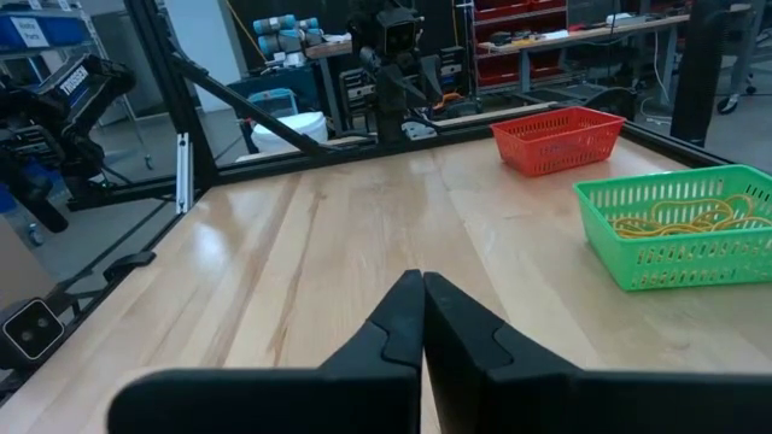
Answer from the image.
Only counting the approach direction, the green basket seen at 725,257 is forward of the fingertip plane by 16.1 centimeters.
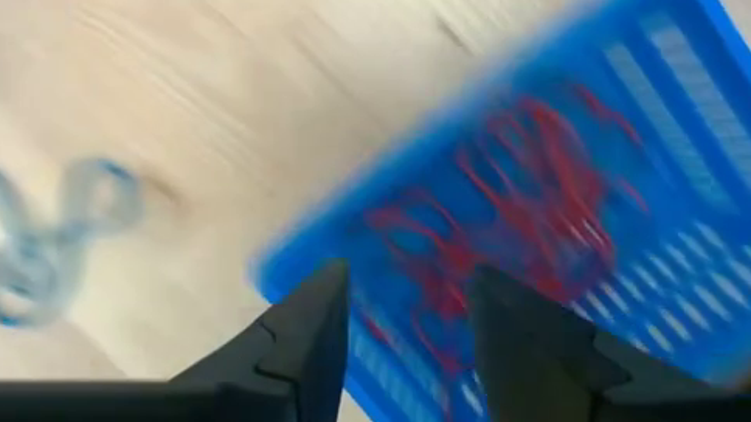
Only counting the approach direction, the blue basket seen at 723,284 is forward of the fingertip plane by 5.1 centimeters.
